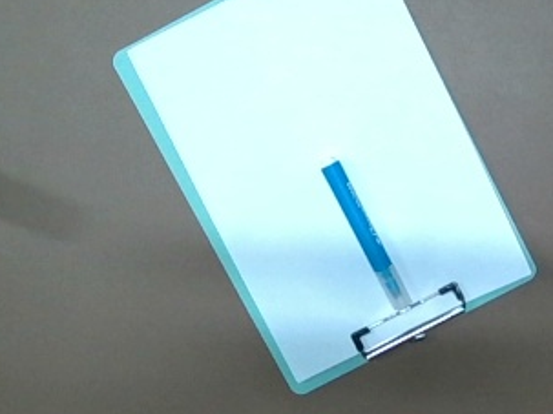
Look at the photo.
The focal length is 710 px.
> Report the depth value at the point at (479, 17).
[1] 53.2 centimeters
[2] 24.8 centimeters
1
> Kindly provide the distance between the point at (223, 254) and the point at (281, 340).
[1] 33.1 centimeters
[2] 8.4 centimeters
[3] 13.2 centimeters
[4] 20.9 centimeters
2
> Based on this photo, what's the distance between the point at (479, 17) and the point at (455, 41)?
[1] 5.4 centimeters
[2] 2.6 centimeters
2
